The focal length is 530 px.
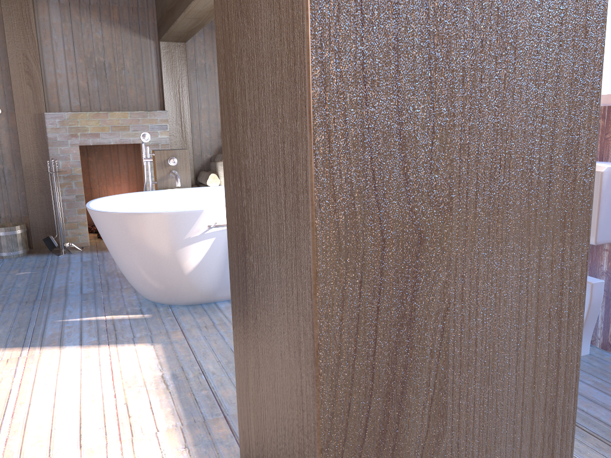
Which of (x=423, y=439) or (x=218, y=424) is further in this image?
(x=218, y=424)

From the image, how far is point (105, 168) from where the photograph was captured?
6.48m

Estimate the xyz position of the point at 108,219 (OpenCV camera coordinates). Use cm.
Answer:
(-115, -5, 309)

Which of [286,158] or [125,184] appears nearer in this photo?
[286,158]

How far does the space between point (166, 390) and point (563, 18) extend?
7.33 feet

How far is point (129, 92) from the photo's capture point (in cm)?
536

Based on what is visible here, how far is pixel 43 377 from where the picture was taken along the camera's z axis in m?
2.46

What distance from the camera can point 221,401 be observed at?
7.22ft

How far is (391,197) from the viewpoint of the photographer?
1.21 feet

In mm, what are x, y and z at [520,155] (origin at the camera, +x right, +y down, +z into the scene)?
(165, -56, 406)

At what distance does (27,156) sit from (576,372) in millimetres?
5448

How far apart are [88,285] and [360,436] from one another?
3873mm

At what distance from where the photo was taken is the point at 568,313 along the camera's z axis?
17.9 inches

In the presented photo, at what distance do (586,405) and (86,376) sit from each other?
215 centimetres

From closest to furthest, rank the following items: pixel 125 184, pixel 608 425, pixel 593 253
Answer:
pixel 608 425
pixel 593 253
pixel 125 184

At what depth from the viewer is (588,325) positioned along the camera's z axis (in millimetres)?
2475

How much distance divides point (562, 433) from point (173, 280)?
293cm

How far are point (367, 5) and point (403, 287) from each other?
0.64ft

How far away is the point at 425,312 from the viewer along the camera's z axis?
40 cm

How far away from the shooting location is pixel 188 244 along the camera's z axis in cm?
313

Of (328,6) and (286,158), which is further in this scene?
(286,158)

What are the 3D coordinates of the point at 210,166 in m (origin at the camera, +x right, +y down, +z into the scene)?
(-1.03, -0.68, 5.74)

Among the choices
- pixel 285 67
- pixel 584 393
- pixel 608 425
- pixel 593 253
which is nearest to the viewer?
pixel 285 67
